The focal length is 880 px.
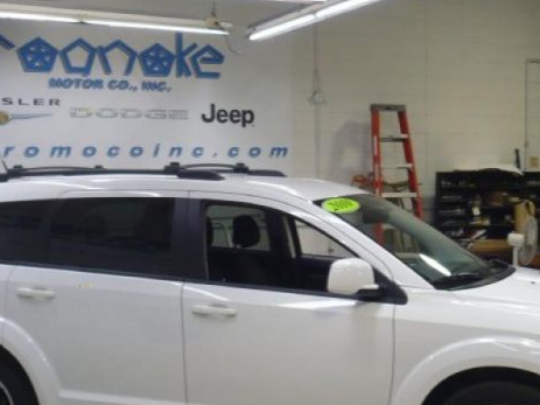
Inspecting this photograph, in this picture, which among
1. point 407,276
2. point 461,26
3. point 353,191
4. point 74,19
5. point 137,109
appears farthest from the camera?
point 461,26

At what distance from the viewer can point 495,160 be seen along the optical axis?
10793 mm

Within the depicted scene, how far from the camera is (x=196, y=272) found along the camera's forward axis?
4.68m

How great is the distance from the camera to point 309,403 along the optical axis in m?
4.36

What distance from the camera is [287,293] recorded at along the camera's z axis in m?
4.48

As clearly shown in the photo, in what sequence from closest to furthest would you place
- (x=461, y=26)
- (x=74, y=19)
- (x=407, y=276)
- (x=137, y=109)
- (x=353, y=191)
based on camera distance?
(x=407, y=276) → (x=353, y=191) → (x=74, y=19) → (x=137, y=109) → (x=461, y=26)

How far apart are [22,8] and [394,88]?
14.8ft

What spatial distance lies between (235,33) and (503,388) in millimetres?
6155

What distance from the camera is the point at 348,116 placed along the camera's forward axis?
32.5 ft

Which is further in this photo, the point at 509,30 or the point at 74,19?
the point at 509,30

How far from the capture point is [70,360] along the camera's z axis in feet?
15.8

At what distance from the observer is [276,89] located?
31.4 ft

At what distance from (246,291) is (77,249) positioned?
1.07m

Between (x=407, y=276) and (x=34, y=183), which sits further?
(x=34, y=183)

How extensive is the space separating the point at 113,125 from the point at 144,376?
4608mm

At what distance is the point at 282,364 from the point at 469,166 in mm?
6718

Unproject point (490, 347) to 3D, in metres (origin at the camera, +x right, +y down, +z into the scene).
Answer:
(1.04, 0.68, 4.06)

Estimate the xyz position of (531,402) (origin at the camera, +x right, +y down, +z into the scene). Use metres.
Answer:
(1.22, 0.93, 4.01)

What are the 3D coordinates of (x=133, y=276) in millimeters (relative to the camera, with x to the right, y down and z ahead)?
(-737, 398, 4771)

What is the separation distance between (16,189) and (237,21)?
15.6ft

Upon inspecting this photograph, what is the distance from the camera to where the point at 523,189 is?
10.2 metres

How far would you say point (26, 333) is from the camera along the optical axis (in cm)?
491
